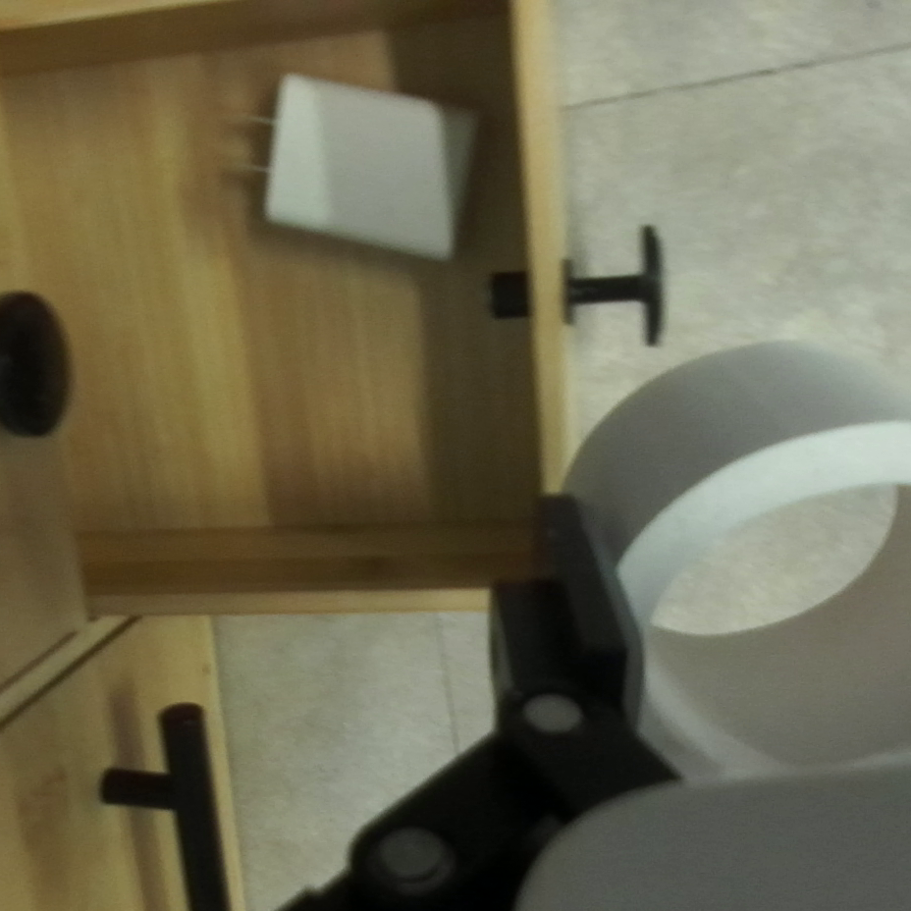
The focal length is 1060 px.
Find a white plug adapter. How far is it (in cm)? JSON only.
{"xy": [372, 169], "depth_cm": 27.9}
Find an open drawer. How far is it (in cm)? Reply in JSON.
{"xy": [284, 393], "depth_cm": 32.4}
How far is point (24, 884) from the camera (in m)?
0.259
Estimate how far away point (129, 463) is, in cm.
33.9
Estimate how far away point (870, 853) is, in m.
0.075
